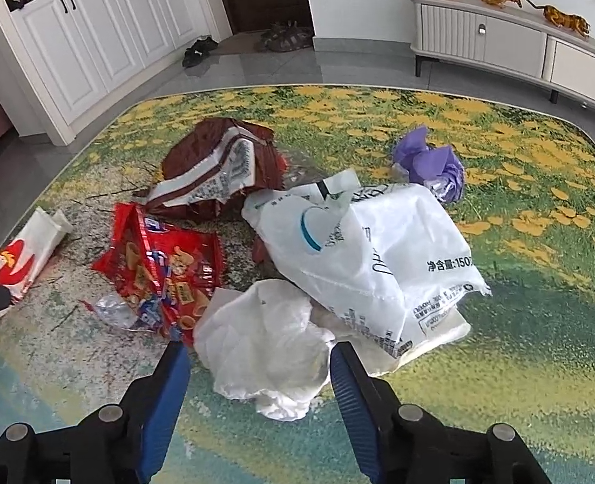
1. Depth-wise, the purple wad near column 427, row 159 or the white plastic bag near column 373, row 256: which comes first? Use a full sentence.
Weighing the purple wad near column 427, row 159 against the white plastic bag near column 373, row 256 for camera distance, the nearer is the white plastic bag.
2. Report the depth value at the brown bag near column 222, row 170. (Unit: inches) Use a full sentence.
From the viewpoint of this photo, the brown bag near column 222, row 170 is 8.2 inches away.
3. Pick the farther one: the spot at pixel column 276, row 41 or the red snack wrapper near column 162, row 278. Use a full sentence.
Between the spot at pixel column 276, row 41 and the red snack wrapper near column 162, row 278, the greater distance from the camera belongs to the spot at pixel column 276, row 41.
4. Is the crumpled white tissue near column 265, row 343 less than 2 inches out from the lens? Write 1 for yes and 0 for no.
0
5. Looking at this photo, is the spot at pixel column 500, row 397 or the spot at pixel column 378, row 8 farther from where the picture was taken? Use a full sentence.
Ranking the spot at pixel column 500, row 397 and the spot at pixel column 378, row 8 by depth, the farther comes out as the spot at pixel column 378, row 8.
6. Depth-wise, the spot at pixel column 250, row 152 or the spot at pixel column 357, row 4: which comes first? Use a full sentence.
Between the spot at pixel column 250, row 152 and the spot at pixel column 357, row 4, the one closer to the camera is the spot at pixel column 250, row 152.
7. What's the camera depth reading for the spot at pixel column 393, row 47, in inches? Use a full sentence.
The distance from the camera to the spot at pixel column 393, row 47 is 60.9 inches.
